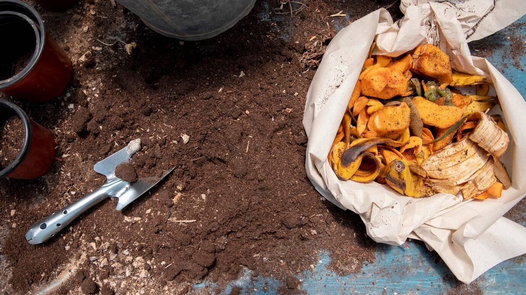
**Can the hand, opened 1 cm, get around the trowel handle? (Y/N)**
N

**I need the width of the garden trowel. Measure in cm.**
7.7

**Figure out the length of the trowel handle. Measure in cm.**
14.1

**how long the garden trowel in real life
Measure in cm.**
24.9

